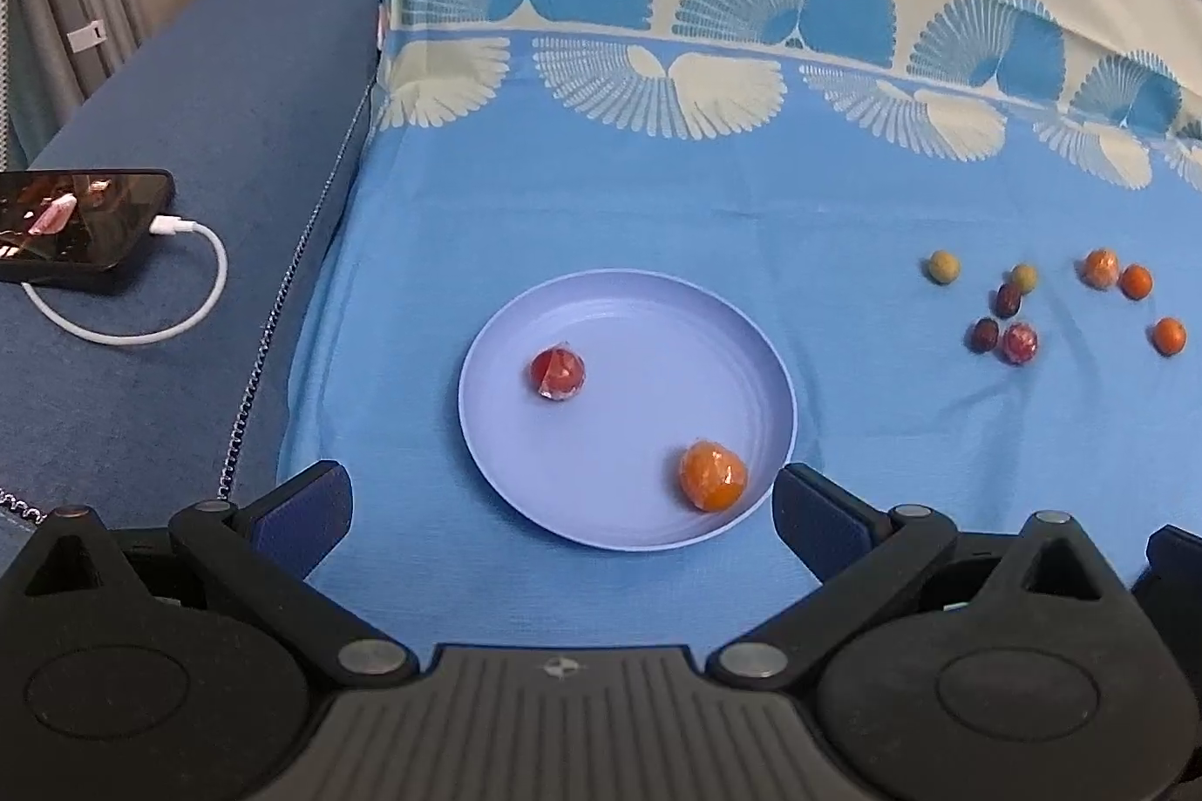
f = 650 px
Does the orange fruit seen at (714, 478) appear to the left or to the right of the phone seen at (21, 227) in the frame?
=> right
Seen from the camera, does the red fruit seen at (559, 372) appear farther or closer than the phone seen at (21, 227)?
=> farther
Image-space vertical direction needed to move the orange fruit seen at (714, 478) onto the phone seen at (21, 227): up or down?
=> up
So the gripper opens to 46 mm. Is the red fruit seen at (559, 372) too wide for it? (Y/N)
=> N
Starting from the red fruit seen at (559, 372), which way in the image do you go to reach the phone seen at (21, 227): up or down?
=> up
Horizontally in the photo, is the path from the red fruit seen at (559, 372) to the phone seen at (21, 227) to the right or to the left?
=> left
